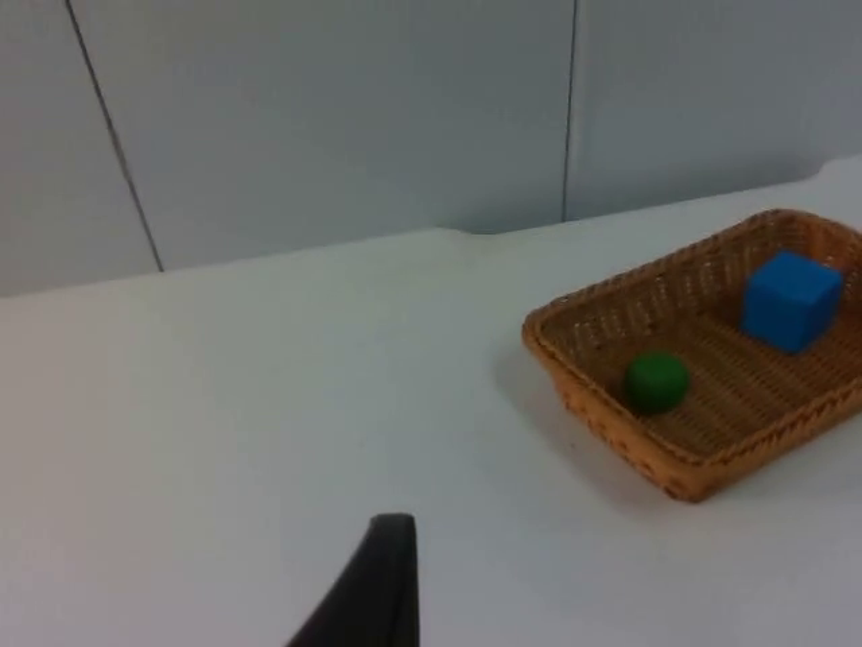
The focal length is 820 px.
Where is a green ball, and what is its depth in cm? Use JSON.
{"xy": [655, 379], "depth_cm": 56.9}
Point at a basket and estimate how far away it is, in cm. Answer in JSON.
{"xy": [606, 417], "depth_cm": 53.2}
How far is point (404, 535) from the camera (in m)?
0.107
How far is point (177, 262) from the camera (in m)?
0.779
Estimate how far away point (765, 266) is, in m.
0.628
